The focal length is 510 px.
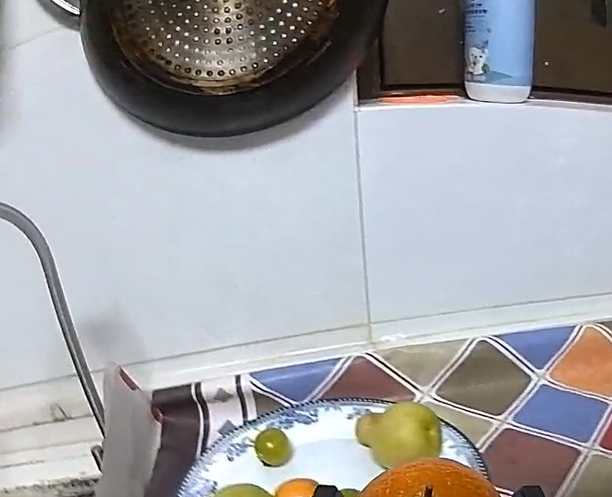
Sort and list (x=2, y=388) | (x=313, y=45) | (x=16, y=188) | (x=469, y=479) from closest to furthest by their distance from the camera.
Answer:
1. (x=469, y=479)
2. (x=313, y=45)
3. (x=16, y=188)
4. (x=2, y=388)

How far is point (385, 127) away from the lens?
0.40 metres

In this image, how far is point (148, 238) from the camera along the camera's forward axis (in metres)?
0.41

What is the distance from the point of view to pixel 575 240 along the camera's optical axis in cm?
43.3

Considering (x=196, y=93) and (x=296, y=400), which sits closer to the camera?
(x=196, y=93)

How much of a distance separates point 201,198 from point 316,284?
121 millimetres

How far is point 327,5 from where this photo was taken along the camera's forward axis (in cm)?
33.0

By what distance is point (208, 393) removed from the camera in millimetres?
413

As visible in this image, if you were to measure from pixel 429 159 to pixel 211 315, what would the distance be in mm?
224

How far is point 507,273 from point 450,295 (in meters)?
0.06

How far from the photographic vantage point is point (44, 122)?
0.38m

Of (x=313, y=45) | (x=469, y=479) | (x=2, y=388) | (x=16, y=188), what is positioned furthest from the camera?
(x=2, y=388)

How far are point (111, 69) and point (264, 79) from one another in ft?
0.38

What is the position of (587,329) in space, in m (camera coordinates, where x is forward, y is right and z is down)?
(0.419, 0.261, 0.068)

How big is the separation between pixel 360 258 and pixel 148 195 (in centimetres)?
18.5

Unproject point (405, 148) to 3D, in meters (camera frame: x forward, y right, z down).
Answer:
(0.405, 0.077, -0.083)

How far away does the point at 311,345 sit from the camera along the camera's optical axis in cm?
44.5

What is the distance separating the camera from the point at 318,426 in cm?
39.5

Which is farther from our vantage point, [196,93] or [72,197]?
[72,197]

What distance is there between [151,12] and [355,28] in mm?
146

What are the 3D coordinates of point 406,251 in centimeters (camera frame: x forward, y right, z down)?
(42.8, 8.5, 0.2)

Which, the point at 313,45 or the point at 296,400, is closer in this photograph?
the point at 313,45

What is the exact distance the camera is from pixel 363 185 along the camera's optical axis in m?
0.41
